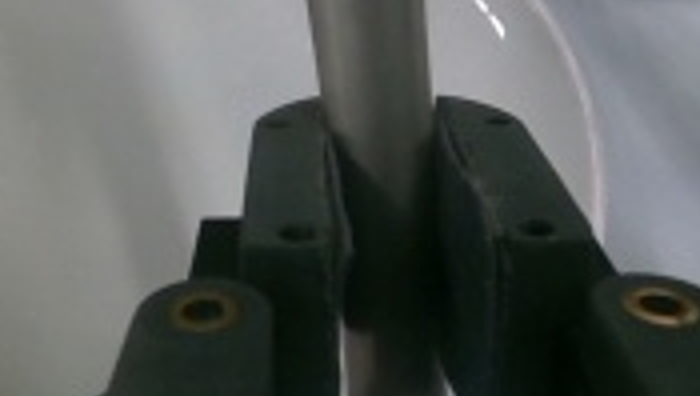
Which object lies further away from the lens, point (442, 170) or point (226, 174)? Answer: Point (226, 174).
How much distance separates the camera from point (70, 222), in mm? Answer: 196 mm.
Which of point (98, 322) or point (486, 270) is the shorter distance from the camera? Answer: Point (486, 270).
Distance of point (626, 238) from camera < 110 mm? Yes or no? Answer: No.
